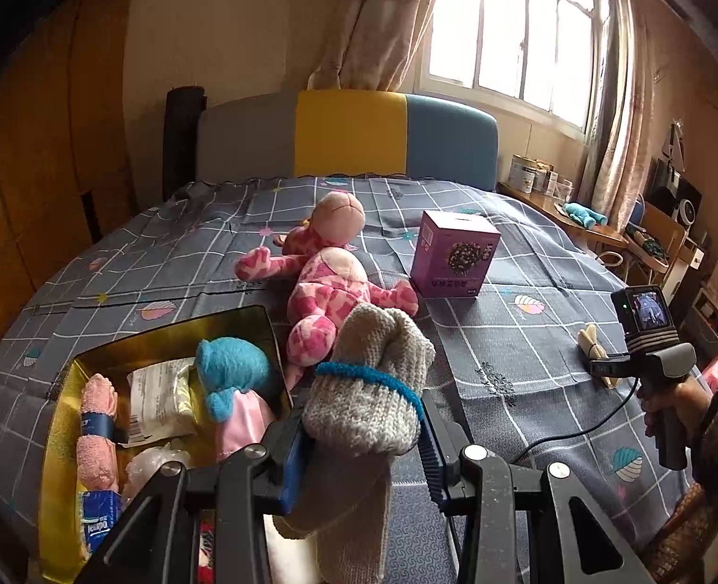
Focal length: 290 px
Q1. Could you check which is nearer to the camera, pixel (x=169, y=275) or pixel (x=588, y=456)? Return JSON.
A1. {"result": "pixel (x=588, y=456)"}

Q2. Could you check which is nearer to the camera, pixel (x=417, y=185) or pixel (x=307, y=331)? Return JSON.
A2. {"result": "pixel (x=307, y=331)"}

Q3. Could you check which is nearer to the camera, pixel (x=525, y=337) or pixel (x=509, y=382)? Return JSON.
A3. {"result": "pixel (x=509, y=382)"}

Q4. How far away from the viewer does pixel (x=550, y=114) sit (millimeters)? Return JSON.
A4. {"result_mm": 1092}

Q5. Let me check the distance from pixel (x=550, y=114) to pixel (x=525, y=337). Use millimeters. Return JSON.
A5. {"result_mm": 1501}

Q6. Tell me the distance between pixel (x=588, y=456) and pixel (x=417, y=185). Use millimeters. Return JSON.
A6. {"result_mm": 796}

